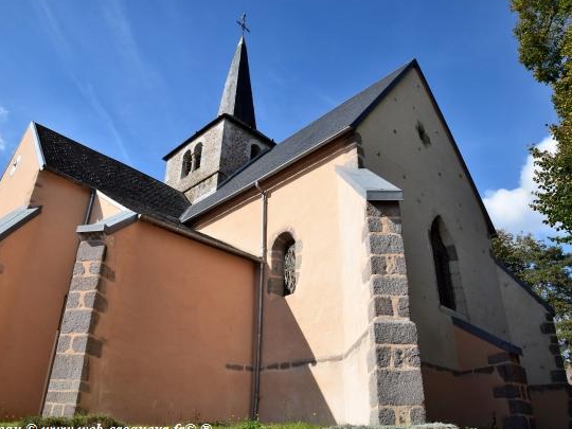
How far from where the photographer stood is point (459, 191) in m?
12.0

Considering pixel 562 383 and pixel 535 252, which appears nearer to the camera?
pixel 562 383

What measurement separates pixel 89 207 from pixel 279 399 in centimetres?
577

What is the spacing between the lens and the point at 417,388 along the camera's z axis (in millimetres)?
5369

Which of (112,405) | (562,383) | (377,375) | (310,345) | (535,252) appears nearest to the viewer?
(377,375)

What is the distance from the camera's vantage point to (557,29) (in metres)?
13.7

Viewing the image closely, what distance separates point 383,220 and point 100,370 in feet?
14.9

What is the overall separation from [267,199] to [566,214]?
673 centimetres

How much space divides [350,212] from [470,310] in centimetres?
404

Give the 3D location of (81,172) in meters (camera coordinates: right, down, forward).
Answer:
(-5.08, -1.05, 11.45)

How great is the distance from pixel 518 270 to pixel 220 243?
21.1m

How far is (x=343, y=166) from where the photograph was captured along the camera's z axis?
879 cm

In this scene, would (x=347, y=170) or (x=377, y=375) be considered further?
(x=347, y=170)

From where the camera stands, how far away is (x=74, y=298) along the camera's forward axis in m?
6.74

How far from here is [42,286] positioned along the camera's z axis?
871 centimetres

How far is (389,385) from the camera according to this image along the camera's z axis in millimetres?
5423

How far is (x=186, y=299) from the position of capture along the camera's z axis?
8.40 metres

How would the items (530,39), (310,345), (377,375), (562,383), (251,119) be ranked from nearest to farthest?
(377,375), (310,345), (562,383), (530,39), (251,119)

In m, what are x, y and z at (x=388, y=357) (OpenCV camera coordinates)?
(1.22, 1.71, 5.56)

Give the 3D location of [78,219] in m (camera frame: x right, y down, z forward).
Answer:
(-4.46, 0.11, 9.98)

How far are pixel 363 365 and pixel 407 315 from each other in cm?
91

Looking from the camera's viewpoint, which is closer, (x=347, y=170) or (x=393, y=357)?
(x=393, y=357)

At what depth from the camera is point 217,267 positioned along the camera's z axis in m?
9.23
